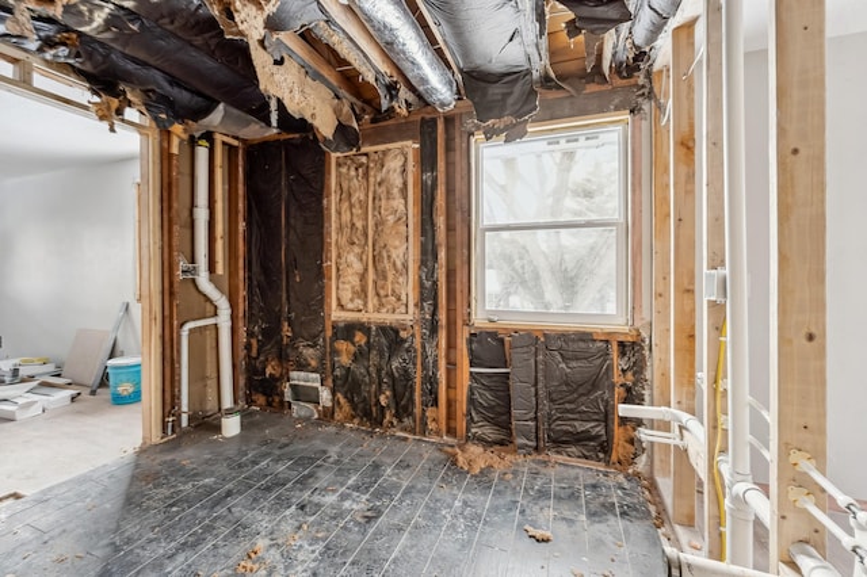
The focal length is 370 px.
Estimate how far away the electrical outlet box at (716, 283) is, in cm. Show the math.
Opposite edges: (716, 268), (716, 303)
Physical size ≈ 12.2 cm
Apparent size = 303 - 268 = 35 px
Distance from the camera = focal length × physical size / apparent size = 370 × 12.2 / 35 = 129.0 cm
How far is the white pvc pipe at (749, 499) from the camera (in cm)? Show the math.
Opposite edges: (731, 487), (770, 523)
Physical size ≈ 15.7 cm
Apparent size = √((770 - 731)² + (523 - 487)²) = 53 px
Distance from the camera = focal length × physical size / apparent size = 370 × 15.7 / 53 = 109.6 cm
